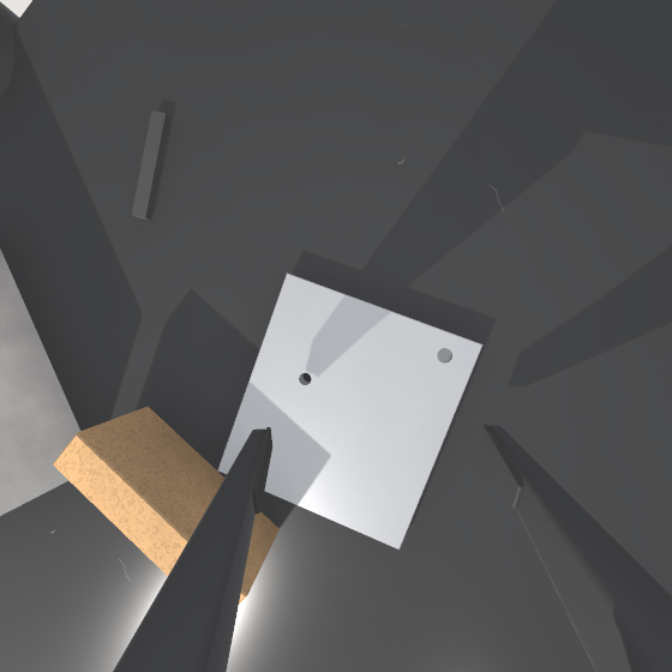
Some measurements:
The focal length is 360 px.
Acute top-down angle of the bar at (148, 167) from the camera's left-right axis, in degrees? around 76 deg
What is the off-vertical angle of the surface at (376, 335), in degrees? around 90 deg
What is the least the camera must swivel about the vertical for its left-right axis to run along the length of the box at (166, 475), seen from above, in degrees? around 41 deg
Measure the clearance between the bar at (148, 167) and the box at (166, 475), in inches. around 4in
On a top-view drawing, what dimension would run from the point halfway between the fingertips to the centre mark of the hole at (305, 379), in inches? around 2in
